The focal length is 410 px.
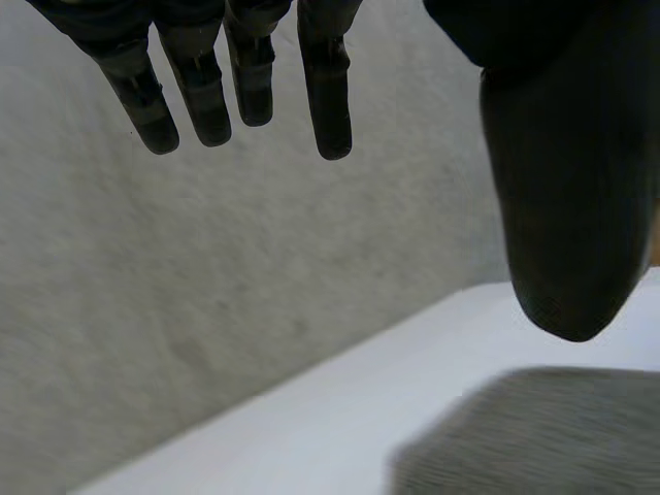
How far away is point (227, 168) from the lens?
656mm

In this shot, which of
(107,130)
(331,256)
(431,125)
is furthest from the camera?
(431,125)

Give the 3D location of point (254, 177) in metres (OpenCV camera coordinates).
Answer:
(-0.129, -0.123, 0.680)

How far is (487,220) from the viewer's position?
1.007 meters

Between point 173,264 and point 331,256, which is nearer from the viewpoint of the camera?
point 173,264

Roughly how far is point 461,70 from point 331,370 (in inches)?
33.23

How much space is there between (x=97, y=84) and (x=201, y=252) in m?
0.278

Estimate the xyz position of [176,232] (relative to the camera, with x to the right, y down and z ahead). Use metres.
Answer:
(-0.229, -0.027, 0.599)

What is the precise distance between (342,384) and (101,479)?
1.074 feet

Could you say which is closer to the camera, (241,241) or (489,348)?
(489,348)

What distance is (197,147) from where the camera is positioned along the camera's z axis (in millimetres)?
635

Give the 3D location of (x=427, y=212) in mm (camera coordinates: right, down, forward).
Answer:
(213, -84, 894)

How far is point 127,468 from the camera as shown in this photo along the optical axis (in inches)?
20.02

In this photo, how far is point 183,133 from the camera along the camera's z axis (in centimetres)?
62.6

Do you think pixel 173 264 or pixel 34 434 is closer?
pixel 34 434

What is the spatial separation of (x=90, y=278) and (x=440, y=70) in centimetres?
89.6

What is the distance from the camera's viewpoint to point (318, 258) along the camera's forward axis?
72.4 cm

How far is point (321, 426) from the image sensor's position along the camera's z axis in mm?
475

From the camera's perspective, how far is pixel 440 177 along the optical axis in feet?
3.080

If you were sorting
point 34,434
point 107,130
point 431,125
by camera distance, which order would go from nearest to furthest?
point 34,434
point 107,130
point 431,125

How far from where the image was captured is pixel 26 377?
0.479 meters

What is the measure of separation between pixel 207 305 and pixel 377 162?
45.2cm

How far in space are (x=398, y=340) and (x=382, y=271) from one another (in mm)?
154
